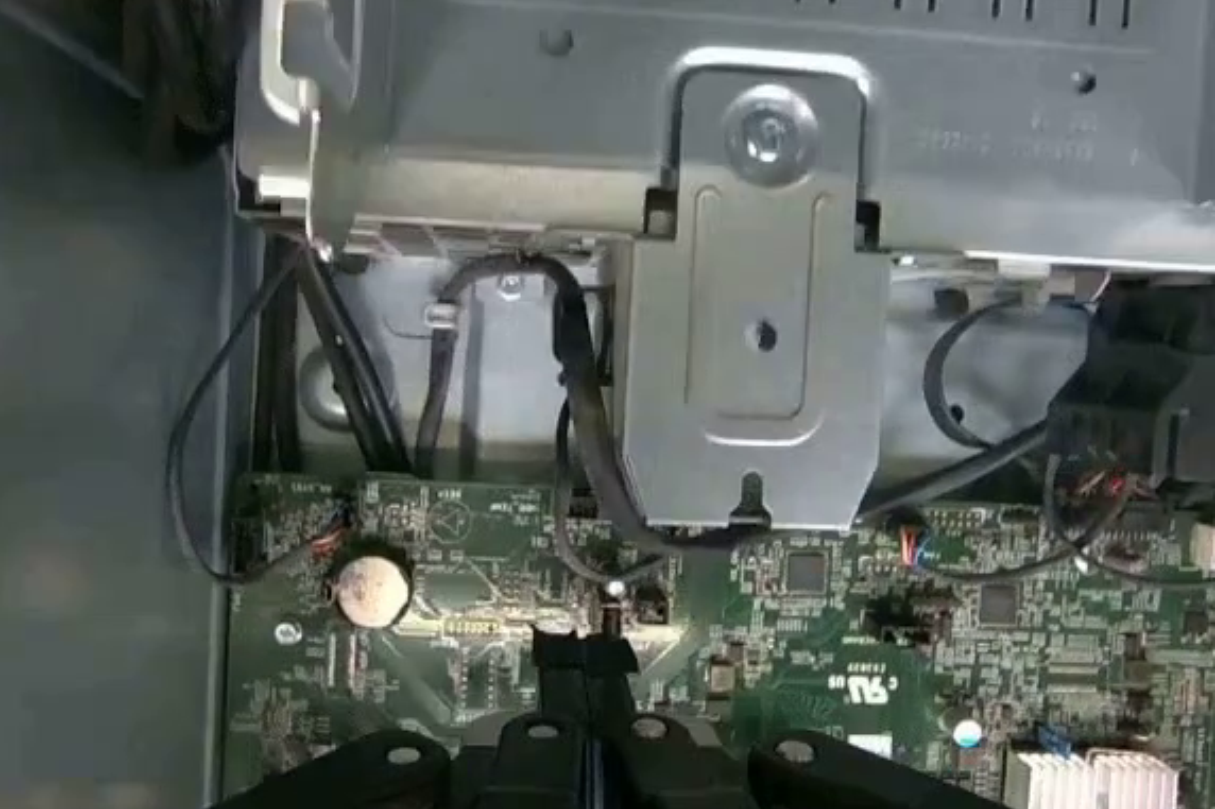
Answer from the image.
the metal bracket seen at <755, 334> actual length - 8.4 cm
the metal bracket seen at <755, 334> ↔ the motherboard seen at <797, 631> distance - 12.7 cm
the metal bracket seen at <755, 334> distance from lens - 15.8 cm
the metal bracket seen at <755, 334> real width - 4.9 cm
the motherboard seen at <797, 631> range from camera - 24.5 cm
